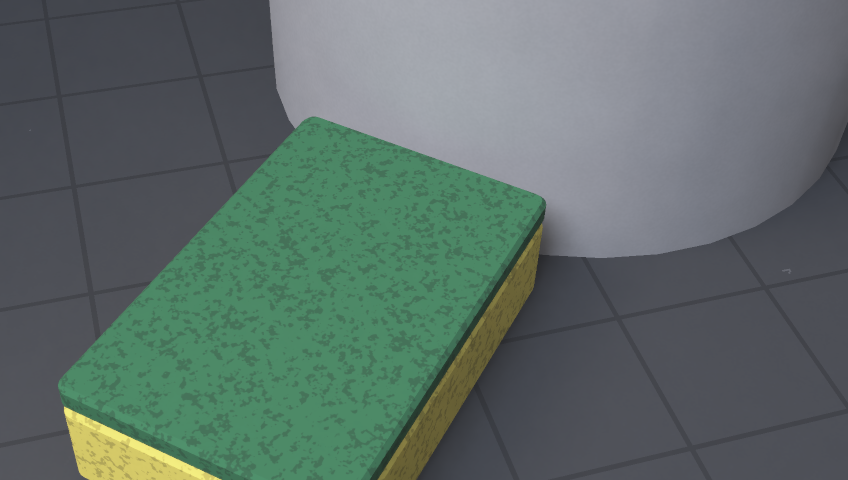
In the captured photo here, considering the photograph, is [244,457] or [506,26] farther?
[506,26]

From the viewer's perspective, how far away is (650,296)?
0.966ft

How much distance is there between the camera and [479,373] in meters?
0.270

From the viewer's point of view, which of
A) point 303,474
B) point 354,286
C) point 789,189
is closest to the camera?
point 303,474

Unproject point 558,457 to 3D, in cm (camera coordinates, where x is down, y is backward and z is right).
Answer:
(4.6, -25.9, 2.8)

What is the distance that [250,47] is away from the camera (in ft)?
1.182

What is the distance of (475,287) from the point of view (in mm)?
253

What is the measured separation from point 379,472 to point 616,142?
9.7 centimetres

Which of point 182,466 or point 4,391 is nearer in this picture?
point 182,466

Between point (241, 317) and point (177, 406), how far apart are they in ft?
0.080

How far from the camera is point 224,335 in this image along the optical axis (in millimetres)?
241

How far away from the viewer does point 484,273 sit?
0.841ft

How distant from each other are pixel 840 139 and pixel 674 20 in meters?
0.102

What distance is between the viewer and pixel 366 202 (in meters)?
0.271

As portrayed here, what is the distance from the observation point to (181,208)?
12.17 inches

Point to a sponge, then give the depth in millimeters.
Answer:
(311, 321), 245 millimeters

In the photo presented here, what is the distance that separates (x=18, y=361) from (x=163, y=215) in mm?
54

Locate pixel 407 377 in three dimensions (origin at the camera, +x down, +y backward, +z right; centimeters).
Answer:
(2.6, -23.5, -0.3)
